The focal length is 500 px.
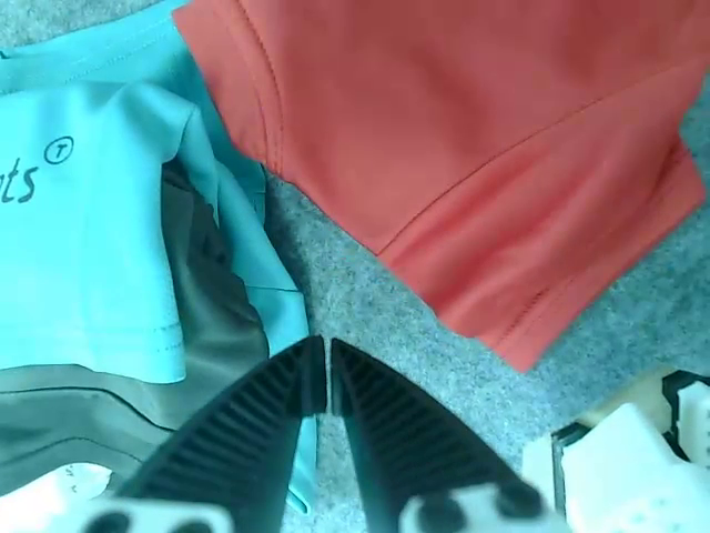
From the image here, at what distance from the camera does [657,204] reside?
0.195 m

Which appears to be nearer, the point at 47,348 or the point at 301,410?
the point at 301,410

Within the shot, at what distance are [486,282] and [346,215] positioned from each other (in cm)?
6.1

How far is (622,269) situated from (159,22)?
0.750 feet

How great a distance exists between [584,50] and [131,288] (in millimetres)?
177

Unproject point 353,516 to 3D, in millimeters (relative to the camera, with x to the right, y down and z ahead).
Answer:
(4, 120, 237)

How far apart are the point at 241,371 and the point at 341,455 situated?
79 millimetres

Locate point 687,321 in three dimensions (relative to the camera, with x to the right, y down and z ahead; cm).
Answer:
(14.3, 2.5, 21.1)

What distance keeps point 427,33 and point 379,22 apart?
1.8 centimetres

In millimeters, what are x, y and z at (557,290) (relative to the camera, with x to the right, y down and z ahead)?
(87, 12, 207)

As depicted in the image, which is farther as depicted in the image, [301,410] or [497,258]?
[497,258]

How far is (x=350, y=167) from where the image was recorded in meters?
0.204

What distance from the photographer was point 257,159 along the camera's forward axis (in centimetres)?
20.7

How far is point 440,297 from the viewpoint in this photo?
0.660ft

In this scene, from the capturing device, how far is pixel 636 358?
21.5 cm

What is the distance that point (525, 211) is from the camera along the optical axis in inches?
7.65

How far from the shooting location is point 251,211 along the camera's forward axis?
20.1 cm

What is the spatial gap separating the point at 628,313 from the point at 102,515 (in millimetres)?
210

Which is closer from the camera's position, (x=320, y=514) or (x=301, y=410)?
(x=301, y=410)

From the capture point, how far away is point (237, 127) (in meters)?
0.205

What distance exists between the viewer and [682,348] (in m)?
0.214
